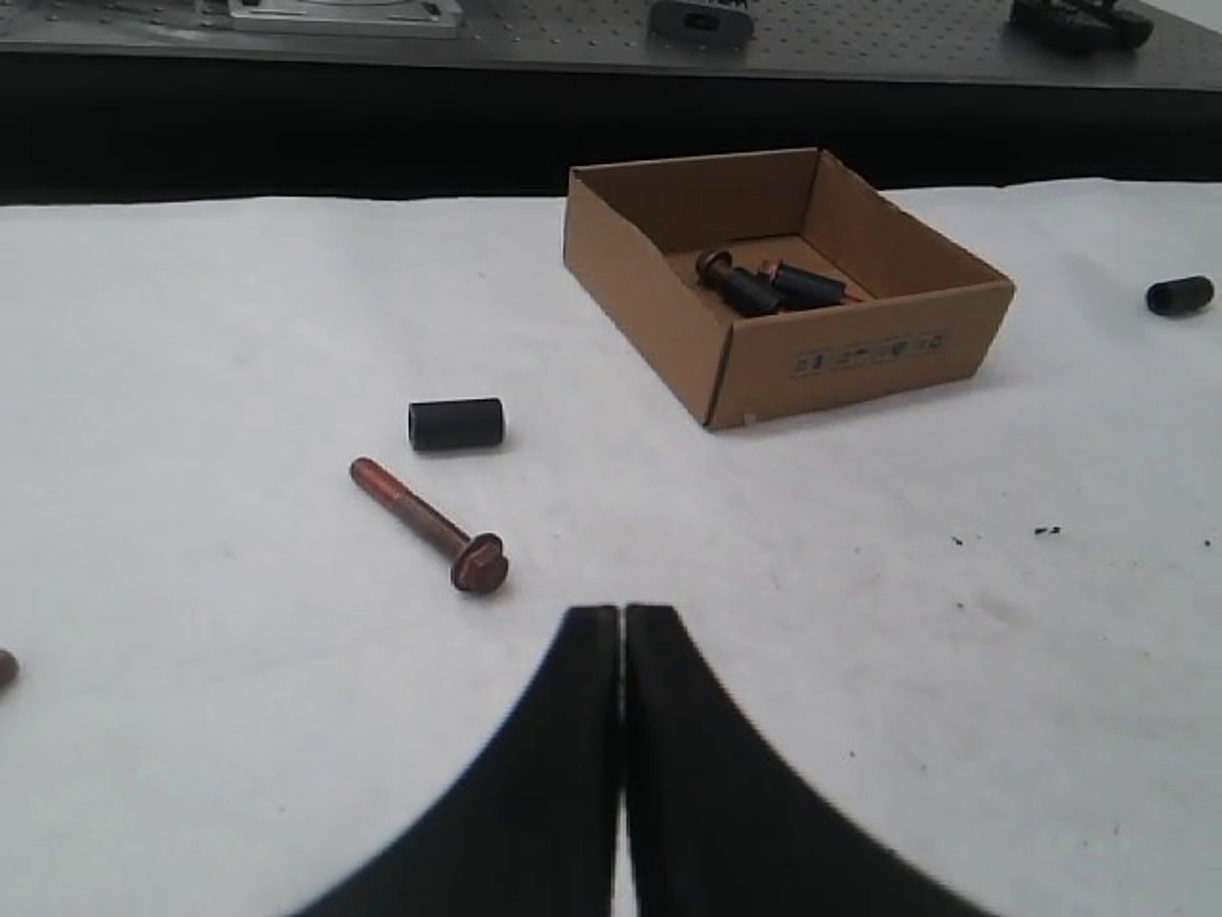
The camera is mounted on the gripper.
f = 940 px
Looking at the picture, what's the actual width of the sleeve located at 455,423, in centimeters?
1.8 centimeters
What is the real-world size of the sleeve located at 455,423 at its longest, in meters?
0.034 meters
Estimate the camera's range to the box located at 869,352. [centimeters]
39.3 centimeters
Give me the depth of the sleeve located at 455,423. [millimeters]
340 millimeters
